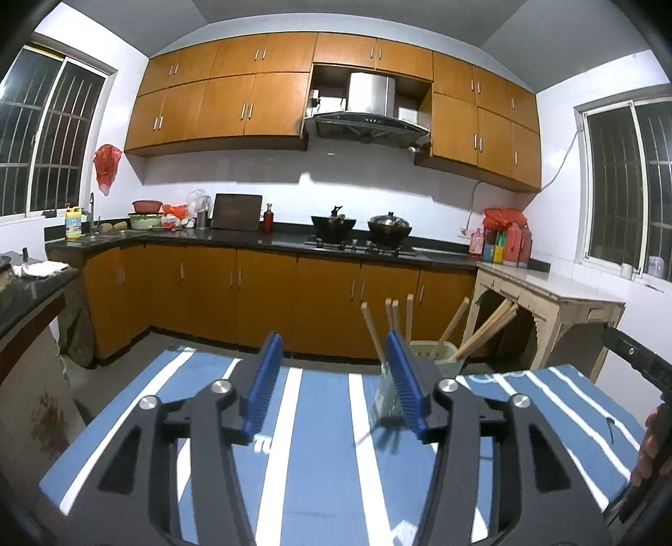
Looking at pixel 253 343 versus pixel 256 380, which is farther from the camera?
pixel 253 343

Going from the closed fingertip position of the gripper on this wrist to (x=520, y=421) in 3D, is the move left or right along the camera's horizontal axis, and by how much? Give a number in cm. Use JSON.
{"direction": "right", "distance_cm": 5.8}

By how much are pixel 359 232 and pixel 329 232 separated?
435 millimetres

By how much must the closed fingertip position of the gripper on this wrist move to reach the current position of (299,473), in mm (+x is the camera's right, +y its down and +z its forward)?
(-52, 252, 157)

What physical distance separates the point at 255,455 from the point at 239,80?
216.9 cm

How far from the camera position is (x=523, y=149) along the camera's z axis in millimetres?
1582

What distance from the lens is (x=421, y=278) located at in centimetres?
159.0

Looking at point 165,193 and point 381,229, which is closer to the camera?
point 381,229

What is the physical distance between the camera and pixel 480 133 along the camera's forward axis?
61.62 inches

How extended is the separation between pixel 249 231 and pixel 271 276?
606 mm

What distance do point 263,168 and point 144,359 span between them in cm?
174.1

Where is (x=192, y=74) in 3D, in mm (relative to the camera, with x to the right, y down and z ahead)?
(-1186, -1661, 1401)

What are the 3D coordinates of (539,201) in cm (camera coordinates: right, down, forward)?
(181.8, -64.8, 169.3)

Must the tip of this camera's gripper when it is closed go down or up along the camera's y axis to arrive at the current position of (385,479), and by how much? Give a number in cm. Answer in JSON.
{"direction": "down", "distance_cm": 26.7}

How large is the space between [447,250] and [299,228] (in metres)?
1.297

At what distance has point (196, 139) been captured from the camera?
5.164ft

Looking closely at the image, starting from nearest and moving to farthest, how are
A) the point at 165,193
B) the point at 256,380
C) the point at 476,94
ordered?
1. the point at 256,380
2. the point at 476,94
3. the point at 165,193

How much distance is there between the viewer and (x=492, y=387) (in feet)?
1.706

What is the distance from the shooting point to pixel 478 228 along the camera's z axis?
2041 mm

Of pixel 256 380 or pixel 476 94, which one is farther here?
pixel 476 94

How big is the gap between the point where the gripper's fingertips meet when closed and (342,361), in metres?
1.720

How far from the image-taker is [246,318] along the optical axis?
163.7cm

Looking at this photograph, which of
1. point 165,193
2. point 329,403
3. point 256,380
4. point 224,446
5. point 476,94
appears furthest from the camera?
point 165,193

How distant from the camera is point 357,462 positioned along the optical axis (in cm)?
32.0

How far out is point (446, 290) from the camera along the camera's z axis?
63.40 inches

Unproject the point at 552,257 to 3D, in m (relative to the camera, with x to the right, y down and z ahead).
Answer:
(1.775, -0.138, 1.548)

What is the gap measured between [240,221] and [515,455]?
2.179 metres
